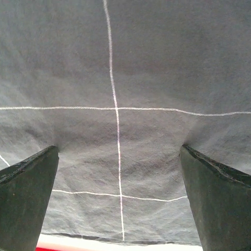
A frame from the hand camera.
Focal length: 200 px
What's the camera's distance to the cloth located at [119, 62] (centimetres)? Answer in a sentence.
The cloth located at [119, 62] sits about 11 centimetres away.
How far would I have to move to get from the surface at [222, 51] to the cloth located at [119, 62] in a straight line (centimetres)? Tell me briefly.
About 5 centimetres, straight-line.
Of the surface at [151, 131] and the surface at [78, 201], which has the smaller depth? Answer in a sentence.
The surface at [151, 131] is the nearer one.
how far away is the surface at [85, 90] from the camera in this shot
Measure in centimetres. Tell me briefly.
About 12 centimetres.
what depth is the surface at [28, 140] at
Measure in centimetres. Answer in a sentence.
It's 15 centimetres away.
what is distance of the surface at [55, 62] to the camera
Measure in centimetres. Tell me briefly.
12 centimetres, roughly.
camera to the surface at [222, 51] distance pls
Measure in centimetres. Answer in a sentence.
The camera is 10 centimetres from the surface at [222, 51].
